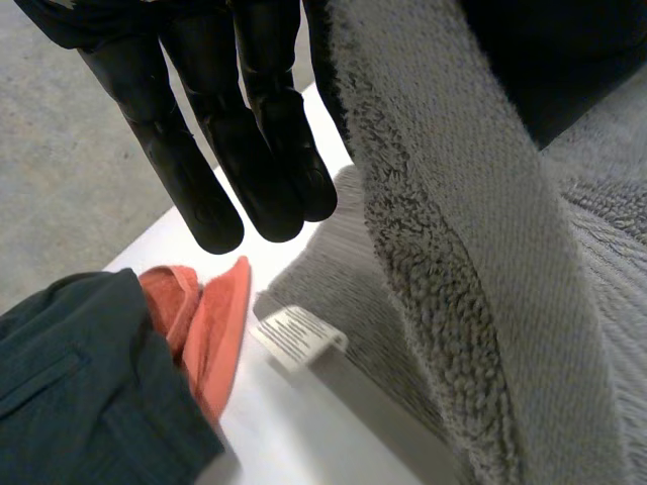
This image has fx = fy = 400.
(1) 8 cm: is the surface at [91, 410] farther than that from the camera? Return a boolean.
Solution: true
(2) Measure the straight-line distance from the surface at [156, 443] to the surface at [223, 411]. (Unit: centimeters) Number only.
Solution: 6.4
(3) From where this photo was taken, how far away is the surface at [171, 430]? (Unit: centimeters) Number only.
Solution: 18.4
